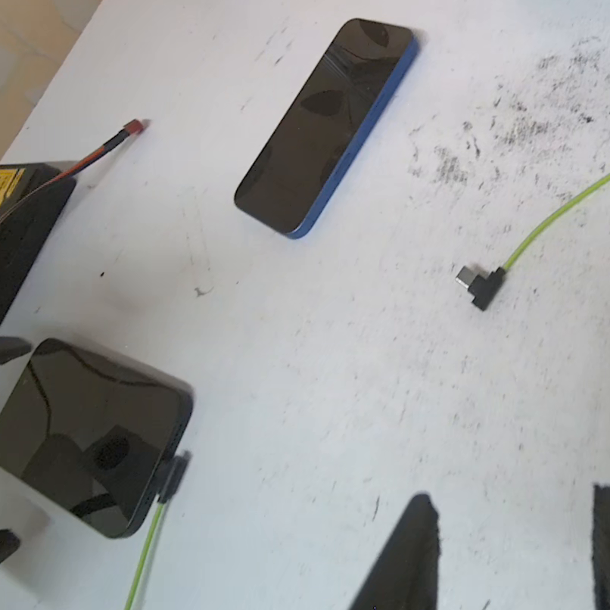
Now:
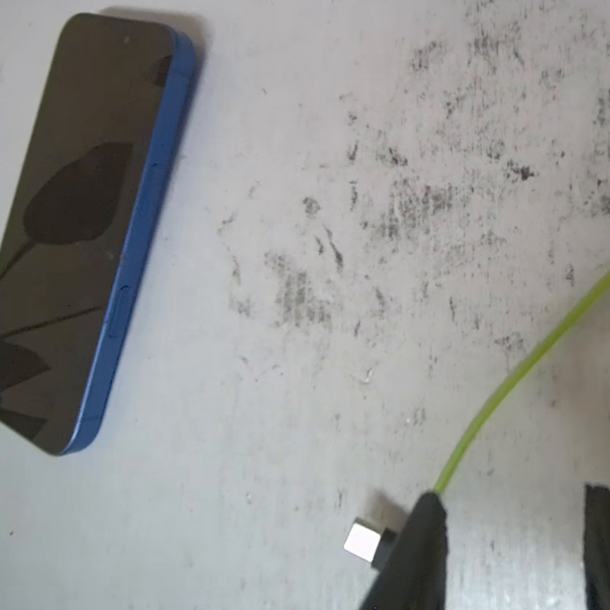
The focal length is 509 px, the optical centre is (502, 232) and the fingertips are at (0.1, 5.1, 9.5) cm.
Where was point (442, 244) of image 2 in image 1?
[537, 149]
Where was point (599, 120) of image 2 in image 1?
out of view
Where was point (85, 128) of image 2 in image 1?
[348, 71]
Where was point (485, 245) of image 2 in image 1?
[560, 151]
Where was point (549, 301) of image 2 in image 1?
[589, 178]
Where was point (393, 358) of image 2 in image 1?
[498, 200]
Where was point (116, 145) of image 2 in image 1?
[366, 80]
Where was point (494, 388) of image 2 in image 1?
[549, 215]
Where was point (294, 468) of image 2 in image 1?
[428, 252]
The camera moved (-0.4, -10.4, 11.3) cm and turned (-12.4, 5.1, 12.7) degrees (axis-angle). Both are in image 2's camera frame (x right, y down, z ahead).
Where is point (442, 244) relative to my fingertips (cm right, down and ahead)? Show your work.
Same point in image 1: (537, 149)
Lens distortion: small
Corrected for the turn = (537, 149) rotated by (12.4, -5.1, -12.7) degrees = (460, 30)
Disparity in y = 30 - 244 = -214 px
Pixels from centre = 30 - 232 = -202 px
Depth = (focal length * move down - pixels from centre * move ahead) / disparity = (509 * (-10.4) - (-202) * 11.3) / (-214) = (-5293.6 - (-2282.6)) / (-214) = -3011 / (-214) = 14.1 cm
Right of the camera = (x - centre x) * depth / focal length = (442 - 502) * 14.1 / 509 = -1.7 cm
Down from the camera = (y - centre y) * depth / focal length = (244 - 232) * 14.1 / 509 = 0.3 cm
From the fingertips = (right, down, depth) - fingertips = (-1.7, 0.3, 14.1) - (0.1, 5.1, 9.5) = (-1.8, -4.8, 4.6) cm
Is that point where the fingertips would close? no
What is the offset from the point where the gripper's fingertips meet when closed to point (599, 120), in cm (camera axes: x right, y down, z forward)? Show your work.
Same point in image 1: out of view, so can't triangulate
Depth ~ 14.0 cm
Right of the camera ~ 2.6 cm
Down from the camera ~ -2.9 cm
From the fingertips = (right, down, depth) - fingertips = (2.6, -2.9, 14.0) - (0.1, 5.1, 9.5) = (2.5, -8.0, 4.5) cm
Is that point where the fingertips would close? no
